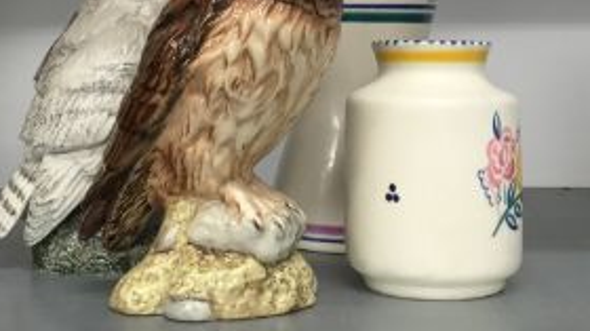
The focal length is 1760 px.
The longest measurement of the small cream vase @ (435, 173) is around 99 mm.
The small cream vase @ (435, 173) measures 67 mm across.
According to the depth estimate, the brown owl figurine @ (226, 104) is 662 mm from the camera.
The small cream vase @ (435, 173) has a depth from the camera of 669 mm.
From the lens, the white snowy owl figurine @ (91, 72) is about 719 mm away.
